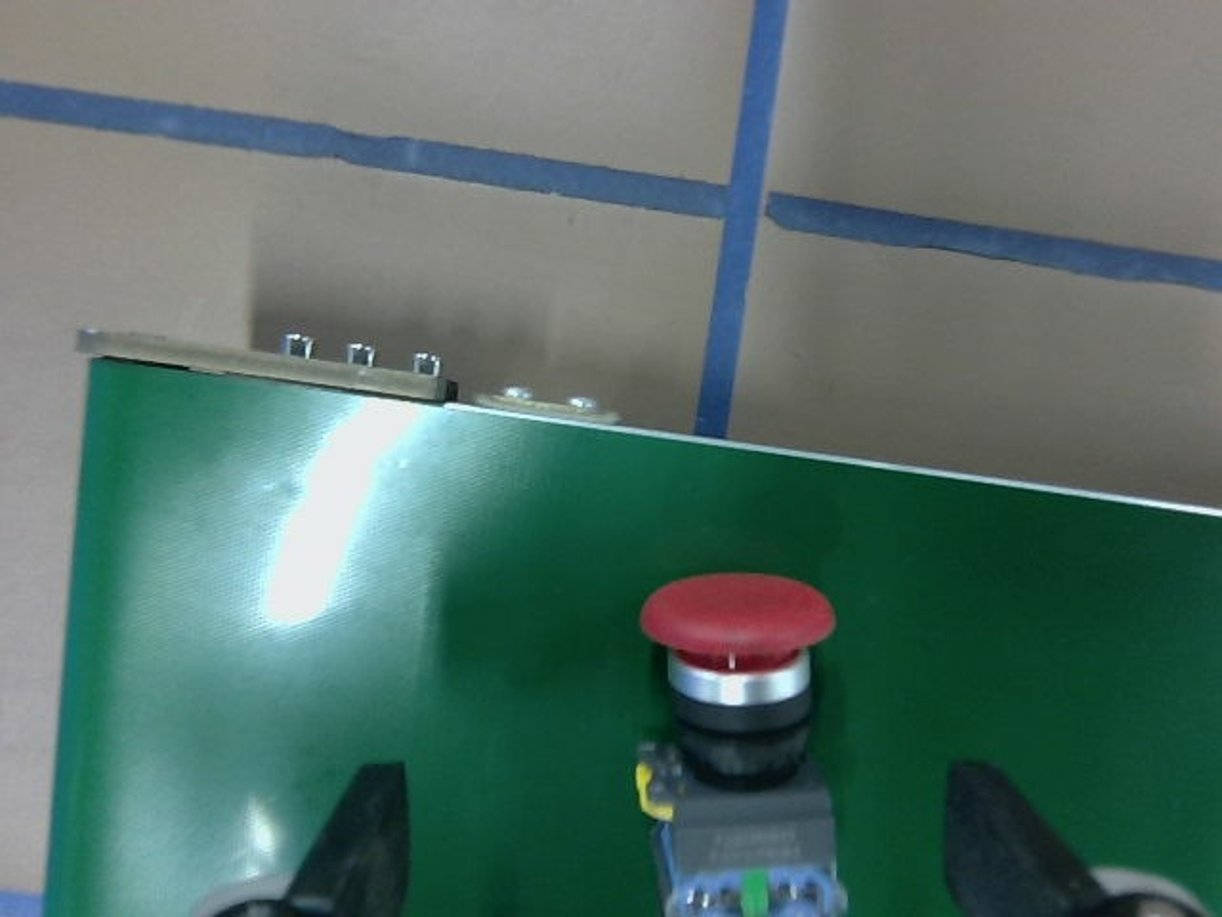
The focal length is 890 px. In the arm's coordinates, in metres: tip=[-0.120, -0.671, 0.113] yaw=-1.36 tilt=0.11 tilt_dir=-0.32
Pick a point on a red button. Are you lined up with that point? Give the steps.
Red button: at (718, 616)
Spot straight below the gripper: (662, 711)
Offset right in the image ≈ 0.011 m
Offset up in the image ≈ 0.023 m
Image right, in the arm's axes = (cos(yaw), sin(yaw)) = (cos(-1.36), sin(-1.36)) = (0.209, -0.978)
Image up, in the arm's axes = (-sin(yaw), cos(yaw)) = (0.978, 0.209)
Move = offset right × image right + offset up × image up = 0.011 × (0.209, -0.978) + 0.023 × (0.978, 0.209) = (0.025, -0.006) m
Target = tip + move = (-0.120, -0.671) + (0.025, -0.006) = (-0.095, -0.677) m
Distance to move = √(0.025² + (-0.006)²) = 0.026 m
Lined up (within 0.02 m)? 0.026 ≥ 0.02, so no
